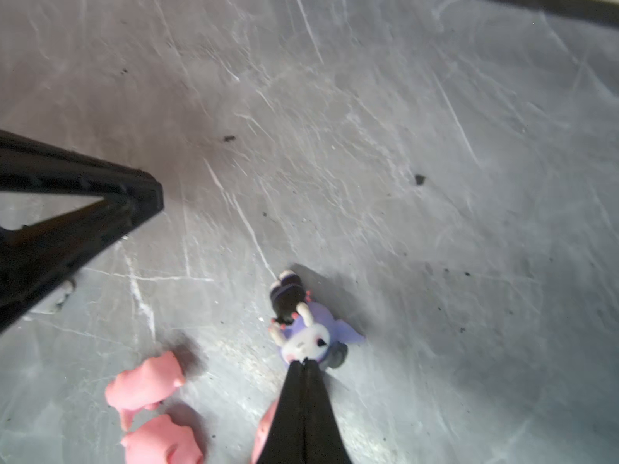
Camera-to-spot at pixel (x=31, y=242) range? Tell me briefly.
Looks like 11.0 cm.
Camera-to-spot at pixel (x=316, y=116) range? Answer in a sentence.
It's 18.9 cm away.
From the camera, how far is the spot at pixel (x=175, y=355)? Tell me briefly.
Looks like 18.9 cm.
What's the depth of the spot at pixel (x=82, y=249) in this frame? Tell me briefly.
Maybe 10.7 cm.
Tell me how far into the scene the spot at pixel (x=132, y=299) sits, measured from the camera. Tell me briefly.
20.3 cm from the camera.
